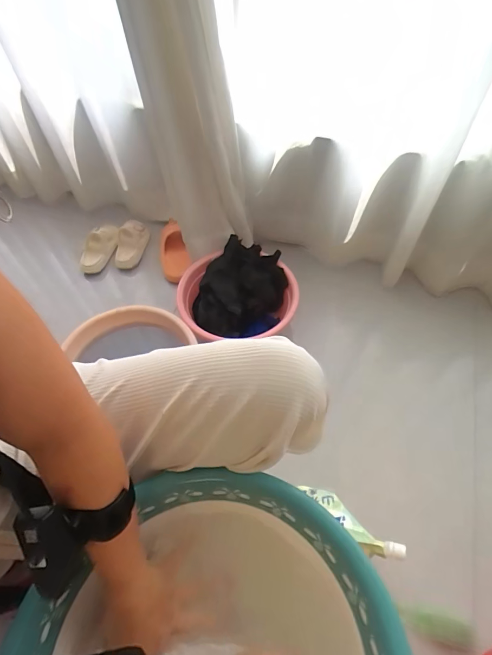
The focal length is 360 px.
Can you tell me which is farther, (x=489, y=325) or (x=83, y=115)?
(x=489, y=325)

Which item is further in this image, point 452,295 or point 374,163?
point 452,295

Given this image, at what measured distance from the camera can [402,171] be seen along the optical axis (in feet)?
2.658

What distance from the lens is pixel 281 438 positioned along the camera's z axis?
368mm

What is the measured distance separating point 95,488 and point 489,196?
98.7 cm

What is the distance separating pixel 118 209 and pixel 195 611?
1106 millimetres

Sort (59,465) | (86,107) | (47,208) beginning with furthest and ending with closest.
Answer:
(47,208) → (86,107) → (59,465)

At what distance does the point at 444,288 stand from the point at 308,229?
43.3cm

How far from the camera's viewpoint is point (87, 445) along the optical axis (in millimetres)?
299

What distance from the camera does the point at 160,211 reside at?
3.653ft

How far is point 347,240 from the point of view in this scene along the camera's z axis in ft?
3.318

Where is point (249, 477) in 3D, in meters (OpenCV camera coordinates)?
(0.004, 0.171, 0.414)

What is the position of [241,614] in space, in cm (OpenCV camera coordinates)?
(-0.6, 34.4, 43.3)

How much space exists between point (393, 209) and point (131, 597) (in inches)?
35.76

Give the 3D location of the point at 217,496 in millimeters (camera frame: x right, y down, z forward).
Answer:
(-35, 205, 439)

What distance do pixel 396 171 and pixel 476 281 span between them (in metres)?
0.415

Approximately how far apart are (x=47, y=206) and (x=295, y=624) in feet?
4.500

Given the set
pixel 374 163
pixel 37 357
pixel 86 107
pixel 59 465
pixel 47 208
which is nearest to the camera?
pixel 37 357

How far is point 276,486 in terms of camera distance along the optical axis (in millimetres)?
410

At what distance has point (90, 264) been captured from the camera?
3.485 ft

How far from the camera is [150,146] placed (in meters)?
0.930

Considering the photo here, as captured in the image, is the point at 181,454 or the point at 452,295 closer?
the point at 181,454

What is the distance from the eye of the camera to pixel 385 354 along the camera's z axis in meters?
1.256
